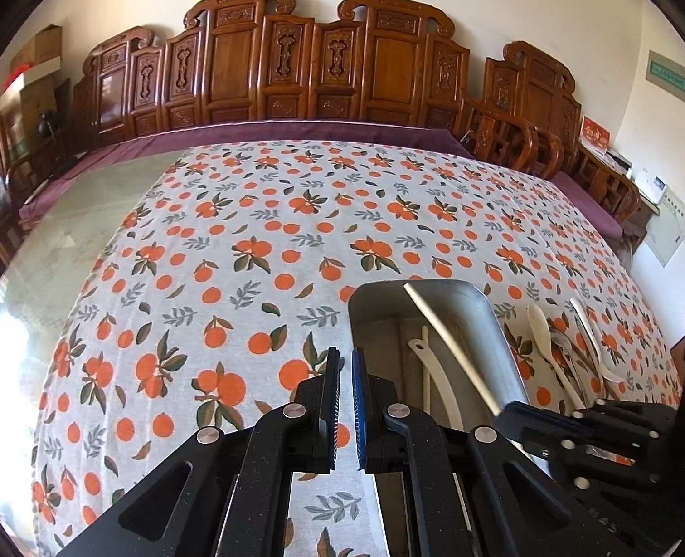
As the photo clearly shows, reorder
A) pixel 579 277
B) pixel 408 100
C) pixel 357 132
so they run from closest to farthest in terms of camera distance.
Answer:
pixel 579 277 → pixel 357 132 → pixel 408 100

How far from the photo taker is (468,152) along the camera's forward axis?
936mm

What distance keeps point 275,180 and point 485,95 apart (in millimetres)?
1212

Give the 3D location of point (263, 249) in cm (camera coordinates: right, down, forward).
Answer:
(-9.0, -3.3, 31.0)

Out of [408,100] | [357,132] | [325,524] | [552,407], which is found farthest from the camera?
[408,100]

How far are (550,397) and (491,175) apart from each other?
51.6 centimetres

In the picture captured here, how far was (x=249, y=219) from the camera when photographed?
0.348 m

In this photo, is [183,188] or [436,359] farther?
[183,188]

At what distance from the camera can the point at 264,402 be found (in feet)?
0.641

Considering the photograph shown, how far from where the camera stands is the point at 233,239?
1.045 feet

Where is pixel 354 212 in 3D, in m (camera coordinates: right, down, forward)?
(0.016, -0.089, 0.373)

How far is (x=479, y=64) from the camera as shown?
928mm

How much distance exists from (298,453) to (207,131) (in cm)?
120.9

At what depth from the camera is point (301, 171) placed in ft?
1.478

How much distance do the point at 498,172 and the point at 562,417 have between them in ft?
2.102

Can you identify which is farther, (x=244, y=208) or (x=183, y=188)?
(x=183, y=188)

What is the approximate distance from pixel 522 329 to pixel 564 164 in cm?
156.3

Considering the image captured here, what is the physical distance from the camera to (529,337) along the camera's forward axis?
0.834 feet

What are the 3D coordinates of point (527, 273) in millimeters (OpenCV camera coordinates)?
(258, -9, 327)

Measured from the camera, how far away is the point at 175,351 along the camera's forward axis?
0.213 meters

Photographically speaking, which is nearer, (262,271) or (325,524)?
(325,524)

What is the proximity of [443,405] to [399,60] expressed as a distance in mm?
1281

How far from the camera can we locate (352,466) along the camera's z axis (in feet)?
0.548
